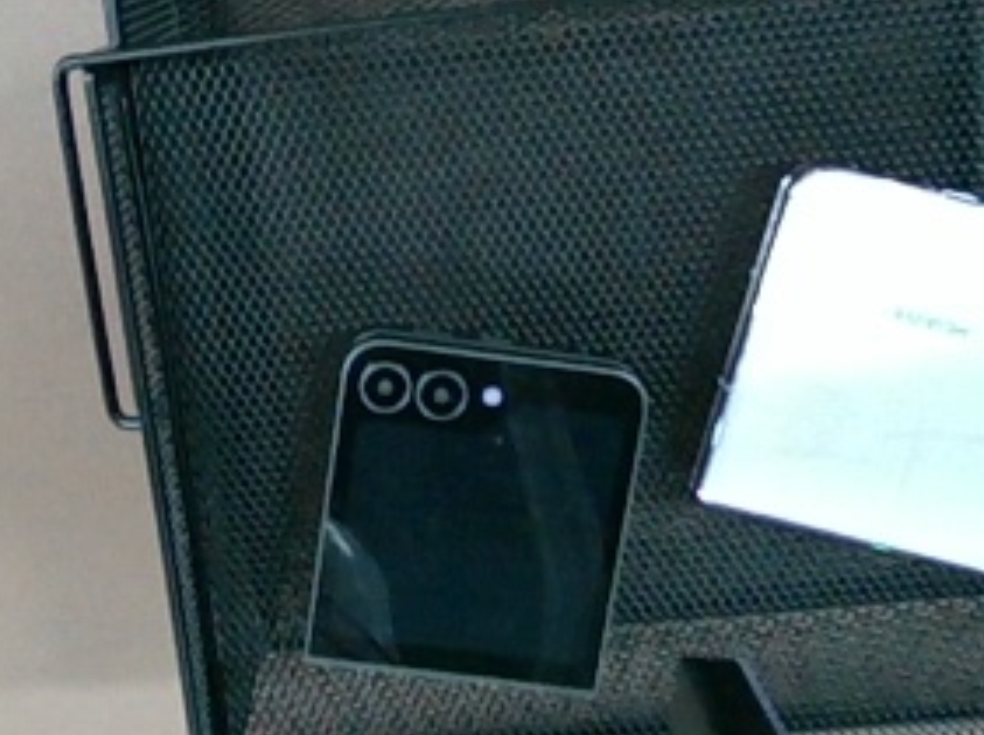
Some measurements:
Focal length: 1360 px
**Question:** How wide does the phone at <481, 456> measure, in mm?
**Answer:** 70mm.

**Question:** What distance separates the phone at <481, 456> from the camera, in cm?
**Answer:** 31.5cm.

